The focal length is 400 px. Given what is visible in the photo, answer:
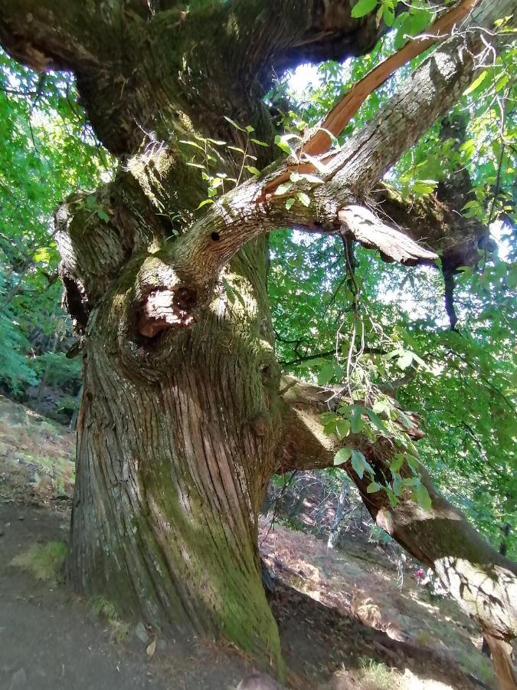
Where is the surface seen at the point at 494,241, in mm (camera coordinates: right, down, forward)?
(2179, -959, 3695)

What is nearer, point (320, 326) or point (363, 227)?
point (363, 227)

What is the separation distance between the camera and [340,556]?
34.4 feet

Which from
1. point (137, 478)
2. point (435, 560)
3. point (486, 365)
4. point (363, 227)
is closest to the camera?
point (363, 227)

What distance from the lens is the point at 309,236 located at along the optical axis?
5832 millimetres

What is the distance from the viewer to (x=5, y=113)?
15.0 feet

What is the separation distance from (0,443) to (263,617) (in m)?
4.33

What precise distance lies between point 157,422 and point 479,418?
12.6ft

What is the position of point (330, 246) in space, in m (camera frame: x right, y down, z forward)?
(1.02, -1.40, 5.68)

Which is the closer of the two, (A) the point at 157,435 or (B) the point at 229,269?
(A) the point at 157,435

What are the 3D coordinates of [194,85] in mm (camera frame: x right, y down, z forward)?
(-542, -2185, 3371)

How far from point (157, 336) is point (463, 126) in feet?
11.9

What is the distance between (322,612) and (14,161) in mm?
6332

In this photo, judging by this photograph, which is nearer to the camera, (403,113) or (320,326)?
(403,113)

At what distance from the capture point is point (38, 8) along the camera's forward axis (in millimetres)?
3055

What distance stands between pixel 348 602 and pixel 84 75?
696 centimetres

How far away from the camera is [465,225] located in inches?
149

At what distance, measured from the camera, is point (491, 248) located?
361 cm

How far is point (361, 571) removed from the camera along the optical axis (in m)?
9.51

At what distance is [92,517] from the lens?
2.28 m

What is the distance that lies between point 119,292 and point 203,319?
563 millimetres

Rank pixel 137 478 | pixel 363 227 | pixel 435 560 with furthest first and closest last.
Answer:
pixel 435 560 → pixel 137 478 → pixel 363 227

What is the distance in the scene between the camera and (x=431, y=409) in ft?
15.7
